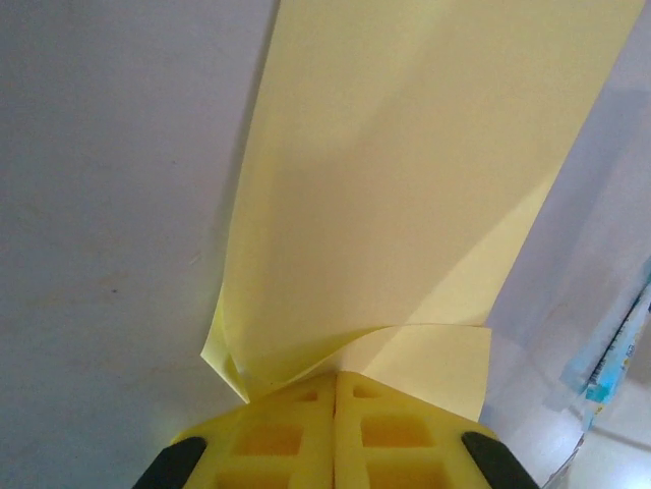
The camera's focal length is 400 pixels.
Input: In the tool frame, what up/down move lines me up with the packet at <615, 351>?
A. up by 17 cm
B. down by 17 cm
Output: B.
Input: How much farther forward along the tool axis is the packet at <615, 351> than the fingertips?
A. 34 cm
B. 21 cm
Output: B.
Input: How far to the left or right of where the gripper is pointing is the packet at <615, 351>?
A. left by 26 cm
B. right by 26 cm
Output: B.
